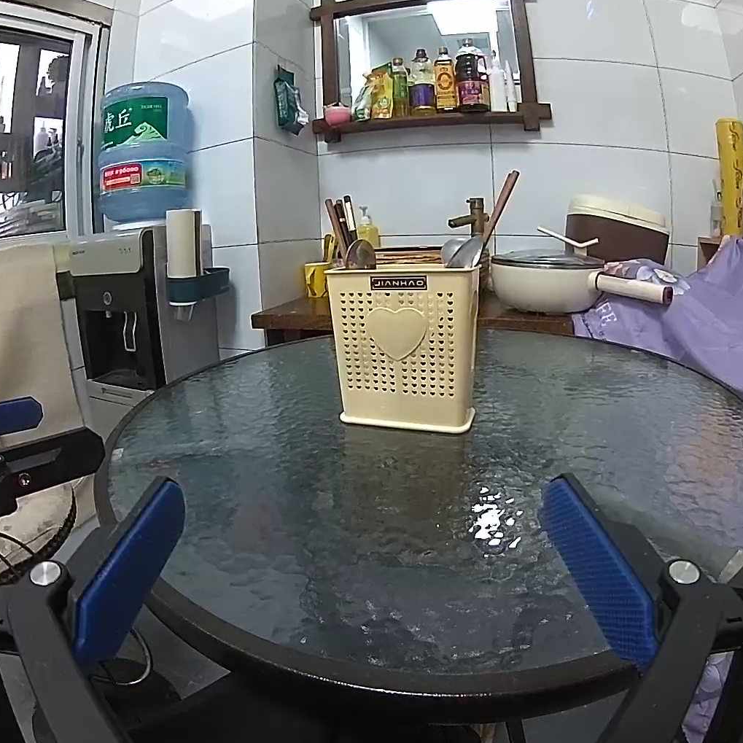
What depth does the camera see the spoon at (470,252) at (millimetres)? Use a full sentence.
The spoon at (470,252) lies at roughly 408 mm from the camera.
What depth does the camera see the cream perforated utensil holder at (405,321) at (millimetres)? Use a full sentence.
The cream perforated utensil holder at (405,321) lies at roughly 407 mm from the camera.
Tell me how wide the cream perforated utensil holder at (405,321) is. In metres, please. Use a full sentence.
The cream perforated utensil holder at (405,321) has a width of 0.134 m.
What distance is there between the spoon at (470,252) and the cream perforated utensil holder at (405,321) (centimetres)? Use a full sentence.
From the spoon at (470,252) to the cream perforated utensil holder at (405,321) it is 9.1 cm.
